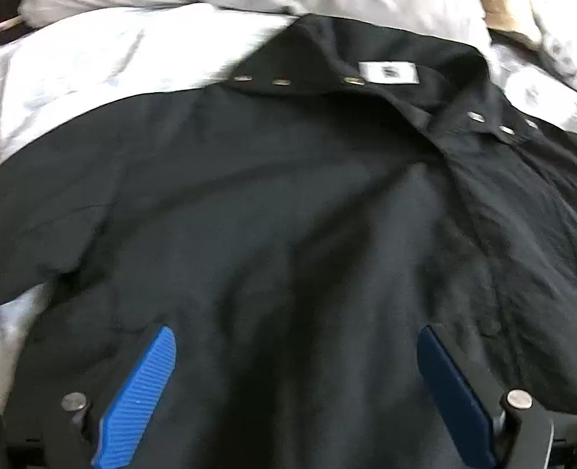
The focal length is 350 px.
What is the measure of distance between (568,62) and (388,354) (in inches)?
28.59

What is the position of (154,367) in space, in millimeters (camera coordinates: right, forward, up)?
(-40, 94, -39)

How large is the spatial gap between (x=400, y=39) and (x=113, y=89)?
1.192ft

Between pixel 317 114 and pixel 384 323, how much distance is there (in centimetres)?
20.4

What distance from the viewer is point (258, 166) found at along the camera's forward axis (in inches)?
10.33

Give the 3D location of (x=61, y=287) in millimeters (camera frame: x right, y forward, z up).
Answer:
(-143, 188, -32)

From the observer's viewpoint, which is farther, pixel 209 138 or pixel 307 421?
pixel 209 138

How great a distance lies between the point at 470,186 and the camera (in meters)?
0.272

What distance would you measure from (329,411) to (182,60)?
0.395m

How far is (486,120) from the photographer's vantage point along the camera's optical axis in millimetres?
323

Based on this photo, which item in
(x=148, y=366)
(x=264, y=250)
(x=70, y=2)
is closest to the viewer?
(x=148, y=366)

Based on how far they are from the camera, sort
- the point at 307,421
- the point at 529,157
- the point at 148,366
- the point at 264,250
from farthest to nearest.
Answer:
the point at 529,157
the point at 264,250
the point at 307,421
the point at 148,366

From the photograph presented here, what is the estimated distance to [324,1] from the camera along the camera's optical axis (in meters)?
0.457

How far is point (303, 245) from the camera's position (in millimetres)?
221

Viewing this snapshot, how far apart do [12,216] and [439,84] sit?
440mm

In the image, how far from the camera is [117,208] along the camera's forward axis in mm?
219

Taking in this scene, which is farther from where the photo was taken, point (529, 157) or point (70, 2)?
point (70, 2)

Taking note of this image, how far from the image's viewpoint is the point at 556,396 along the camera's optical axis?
16.6cm

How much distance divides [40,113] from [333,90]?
12.33 inches

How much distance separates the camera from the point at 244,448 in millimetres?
141

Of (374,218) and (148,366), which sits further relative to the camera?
(374,218)

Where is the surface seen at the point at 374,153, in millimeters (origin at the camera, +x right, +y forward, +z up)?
(71, 285, 68)

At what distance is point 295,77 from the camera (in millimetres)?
332
